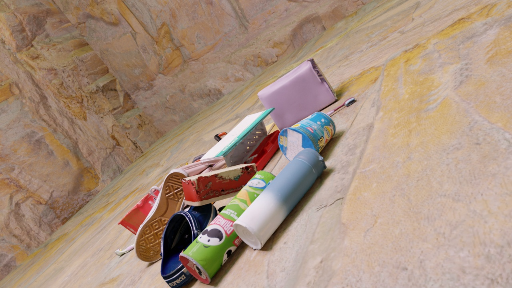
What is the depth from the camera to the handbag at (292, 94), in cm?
110.7
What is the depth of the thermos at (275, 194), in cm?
67.8
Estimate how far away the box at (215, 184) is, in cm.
84.1
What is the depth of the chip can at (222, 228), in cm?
69.5
